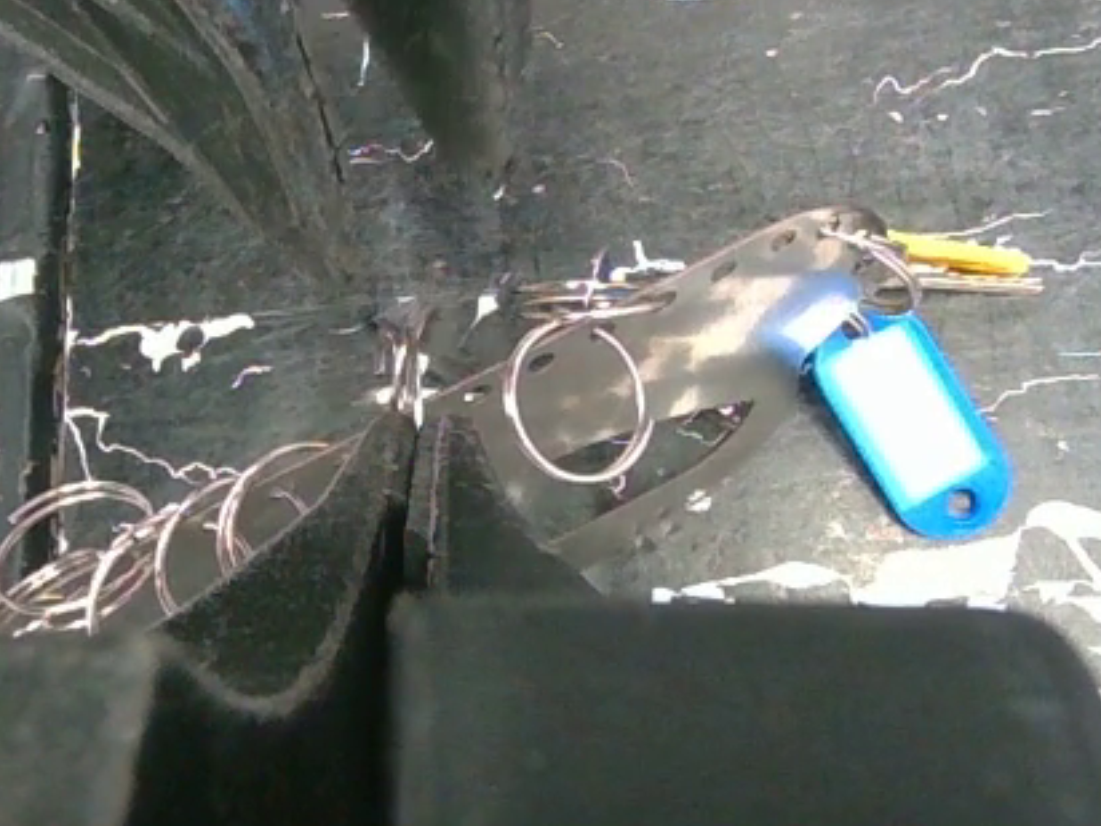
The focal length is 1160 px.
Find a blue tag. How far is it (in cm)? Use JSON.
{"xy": [931, 450], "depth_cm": 21.1}
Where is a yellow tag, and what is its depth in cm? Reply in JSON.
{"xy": [955, 255], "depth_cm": 23.0}
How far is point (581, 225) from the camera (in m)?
0.248
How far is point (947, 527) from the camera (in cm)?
21.5
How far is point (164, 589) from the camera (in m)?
0.238
